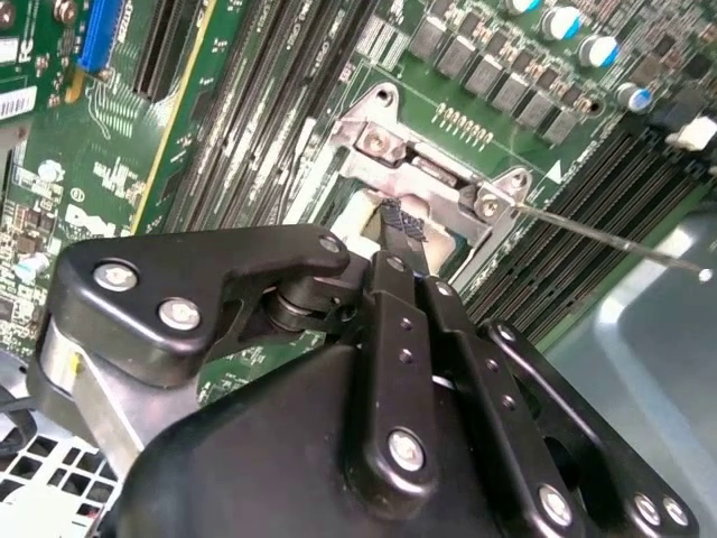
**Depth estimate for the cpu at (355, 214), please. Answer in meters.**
0.158 meters or so.

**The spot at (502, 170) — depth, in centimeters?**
It's about 15.7 centimeters away.

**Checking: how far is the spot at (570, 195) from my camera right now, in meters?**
0.155 meters from the camera.

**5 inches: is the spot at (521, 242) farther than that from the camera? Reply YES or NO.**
YES.

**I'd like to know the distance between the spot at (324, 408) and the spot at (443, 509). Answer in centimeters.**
About 2.3 centimeters apart.

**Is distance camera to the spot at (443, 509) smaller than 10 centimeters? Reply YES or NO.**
YES.

